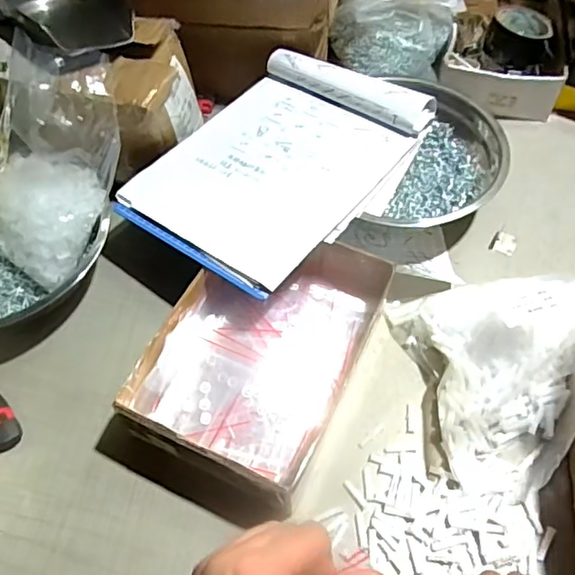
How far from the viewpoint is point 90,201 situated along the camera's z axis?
0.585 meters

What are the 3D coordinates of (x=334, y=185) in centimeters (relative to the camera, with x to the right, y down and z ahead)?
(5.1, -11.0, 59.5)

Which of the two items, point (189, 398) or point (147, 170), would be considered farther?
point (147, 170)

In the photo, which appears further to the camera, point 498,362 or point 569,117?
point 569,117

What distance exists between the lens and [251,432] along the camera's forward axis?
51.3cm

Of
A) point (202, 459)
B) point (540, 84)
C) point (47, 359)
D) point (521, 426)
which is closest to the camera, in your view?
point (202, 459)

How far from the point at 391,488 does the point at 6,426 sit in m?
0.364

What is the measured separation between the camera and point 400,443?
0.520m

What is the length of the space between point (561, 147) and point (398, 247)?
10.76 inches

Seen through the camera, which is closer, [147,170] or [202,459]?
[202,459]

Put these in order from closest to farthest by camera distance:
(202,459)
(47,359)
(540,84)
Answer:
1. (202,459)
2. (47,359)
3. (540,84)

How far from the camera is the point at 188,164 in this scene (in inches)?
24.37

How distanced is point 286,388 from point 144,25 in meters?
0.443

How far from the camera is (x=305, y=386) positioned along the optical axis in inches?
20.89

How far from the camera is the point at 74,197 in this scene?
58.4 cm

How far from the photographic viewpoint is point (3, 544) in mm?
478

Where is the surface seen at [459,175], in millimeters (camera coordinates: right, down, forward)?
(212, -138, 680)

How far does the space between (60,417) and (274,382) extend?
0.214 m

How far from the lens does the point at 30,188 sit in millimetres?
579

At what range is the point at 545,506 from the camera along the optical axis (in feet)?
1.603

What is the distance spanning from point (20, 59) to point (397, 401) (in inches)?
20.21

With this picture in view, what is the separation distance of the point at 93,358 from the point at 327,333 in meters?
0.247

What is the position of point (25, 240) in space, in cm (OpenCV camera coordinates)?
(-27.1, -4.9, 57.0)
